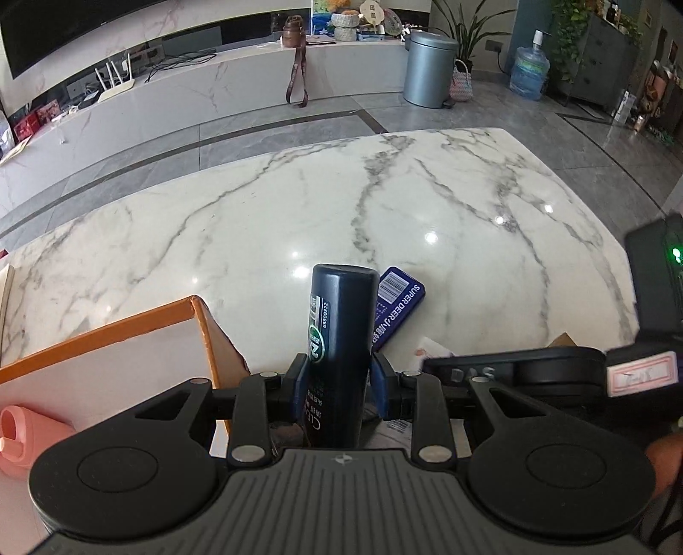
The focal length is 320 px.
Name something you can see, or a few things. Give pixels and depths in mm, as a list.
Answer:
- orange box (205, 337): 140 mm

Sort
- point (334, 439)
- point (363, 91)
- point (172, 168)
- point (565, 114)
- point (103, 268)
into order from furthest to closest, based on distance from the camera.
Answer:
point (565, 114), point (363, 91), point (172, 168), point (103, 268), point (334, 439)

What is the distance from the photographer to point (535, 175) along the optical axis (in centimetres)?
43.4

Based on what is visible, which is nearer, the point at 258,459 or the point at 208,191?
the point at 258,459

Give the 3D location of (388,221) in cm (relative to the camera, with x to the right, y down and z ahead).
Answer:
(5.1, -7.1, 34.9)

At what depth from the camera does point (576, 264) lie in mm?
325

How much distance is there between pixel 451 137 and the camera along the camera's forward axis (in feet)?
1.57

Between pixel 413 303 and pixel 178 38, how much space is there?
175.1 centimetres

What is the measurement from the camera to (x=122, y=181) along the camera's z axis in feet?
3.49

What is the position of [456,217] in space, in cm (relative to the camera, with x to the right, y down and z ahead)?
(13.6, -8.0, 35.8)

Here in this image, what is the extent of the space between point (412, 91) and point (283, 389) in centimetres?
170.3

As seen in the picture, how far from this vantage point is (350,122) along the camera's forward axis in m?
1.28

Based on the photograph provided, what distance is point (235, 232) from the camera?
0.34m

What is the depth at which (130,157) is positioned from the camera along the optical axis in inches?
45.90

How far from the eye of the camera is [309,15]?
121.8 centimetres

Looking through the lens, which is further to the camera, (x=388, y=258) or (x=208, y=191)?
(x=208, y=191)

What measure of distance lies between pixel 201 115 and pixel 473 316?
151.8cm

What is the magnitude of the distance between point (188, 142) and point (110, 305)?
47.69 inches
